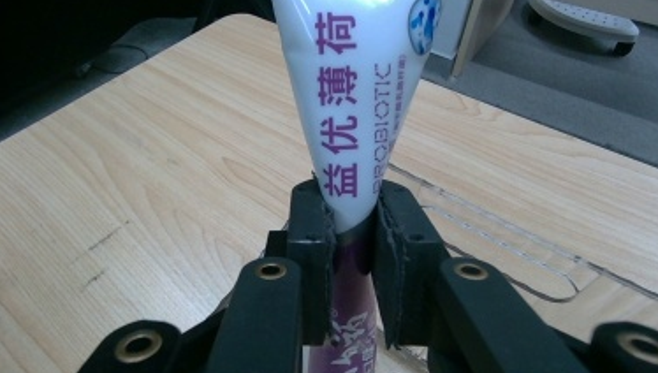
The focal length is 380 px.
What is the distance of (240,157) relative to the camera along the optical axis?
29.2cm

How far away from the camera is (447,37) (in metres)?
1.311

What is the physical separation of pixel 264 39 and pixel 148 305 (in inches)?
11.52

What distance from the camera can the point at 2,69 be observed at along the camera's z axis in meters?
1.099

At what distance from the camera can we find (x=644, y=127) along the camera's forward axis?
3.987 ft

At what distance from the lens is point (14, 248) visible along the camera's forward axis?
237 millimetres

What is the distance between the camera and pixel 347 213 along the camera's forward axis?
9.2 cm

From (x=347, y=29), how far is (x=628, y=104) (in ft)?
5.169

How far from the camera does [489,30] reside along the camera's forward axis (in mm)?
1500

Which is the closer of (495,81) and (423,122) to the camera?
(423,122)

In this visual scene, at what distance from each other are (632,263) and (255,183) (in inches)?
9.73

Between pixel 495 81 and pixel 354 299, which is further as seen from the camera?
pixel 495 81

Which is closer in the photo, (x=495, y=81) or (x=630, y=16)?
(x=630, y=16)

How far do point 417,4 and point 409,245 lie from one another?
0.046 metres

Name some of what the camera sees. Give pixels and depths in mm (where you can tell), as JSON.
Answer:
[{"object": "white toothpaste tube", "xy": [356, 90], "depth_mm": 79}, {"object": "clear tray", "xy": [507, 247]}]

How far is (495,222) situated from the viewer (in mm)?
259

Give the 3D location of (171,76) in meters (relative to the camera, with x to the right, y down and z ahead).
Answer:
(-0.150, -0.105, 0.357)

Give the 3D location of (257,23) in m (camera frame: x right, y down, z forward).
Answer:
(-0.080, -0.182, 0.422)
